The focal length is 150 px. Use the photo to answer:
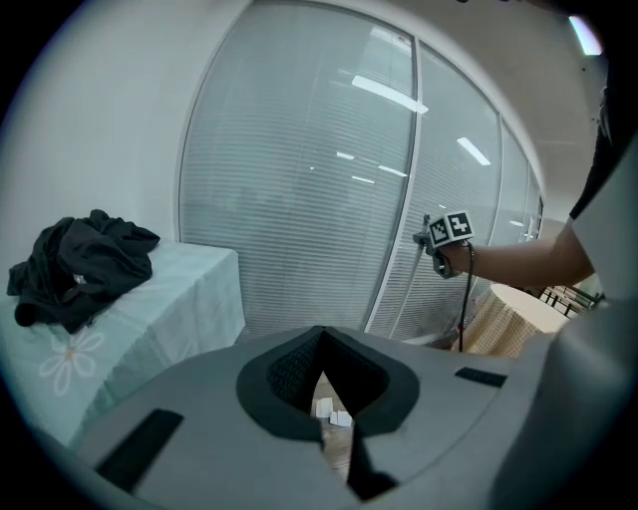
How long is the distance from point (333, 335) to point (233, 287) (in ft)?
2.14

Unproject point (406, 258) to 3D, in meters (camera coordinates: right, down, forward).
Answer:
(0.500, 0.028, 0.808)

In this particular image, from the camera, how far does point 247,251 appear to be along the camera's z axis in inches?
25.76

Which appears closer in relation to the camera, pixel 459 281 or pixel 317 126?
pixel 317 126

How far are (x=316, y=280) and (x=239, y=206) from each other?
1.649 ft

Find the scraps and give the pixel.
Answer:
(335,416)

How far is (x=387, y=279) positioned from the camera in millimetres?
806

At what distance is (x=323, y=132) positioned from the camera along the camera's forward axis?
552 mm

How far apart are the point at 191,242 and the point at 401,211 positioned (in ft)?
3.44

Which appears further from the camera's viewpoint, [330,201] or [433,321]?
[433,321]

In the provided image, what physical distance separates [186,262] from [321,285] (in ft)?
1.96

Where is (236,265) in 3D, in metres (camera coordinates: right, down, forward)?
(-0.375, 0.053, 0.625)

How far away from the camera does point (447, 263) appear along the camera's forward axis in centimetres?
31.6

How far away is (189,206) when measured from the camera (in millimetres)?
542

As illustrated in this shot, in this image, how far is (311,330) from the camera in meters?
0.10

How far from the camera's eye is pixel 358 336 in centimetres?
9.1

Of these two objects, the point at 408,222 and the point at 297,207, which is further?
the point at 408,222

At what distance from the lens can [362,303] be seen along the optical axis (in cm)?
86.3
